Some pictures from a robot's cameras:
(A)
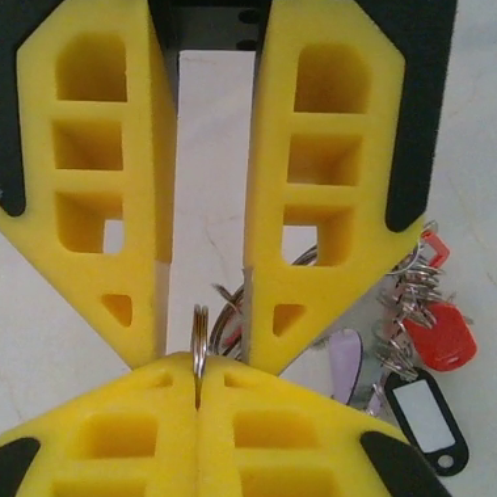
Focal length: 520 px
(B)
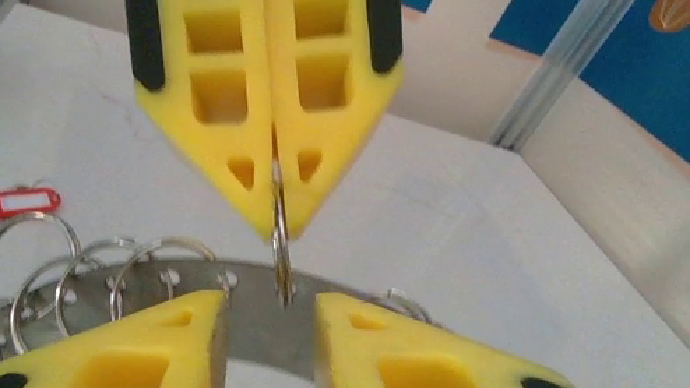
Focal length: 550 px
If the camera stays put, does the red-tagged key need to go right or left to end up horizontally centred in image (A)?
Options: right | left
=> left
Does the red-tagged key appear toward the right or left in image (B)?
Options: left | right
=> left
